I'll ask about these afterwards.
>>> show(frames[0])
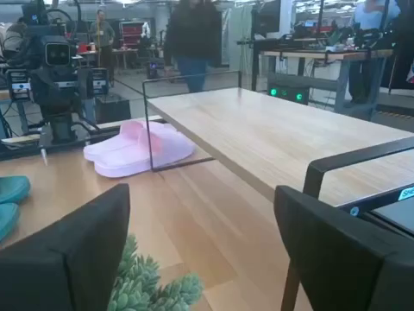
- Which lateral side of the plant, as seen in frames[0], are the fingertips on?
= right
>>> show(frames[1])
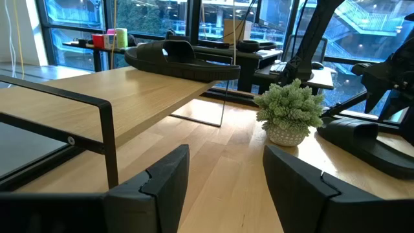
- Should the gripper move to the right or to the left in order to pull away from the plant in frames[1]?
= left
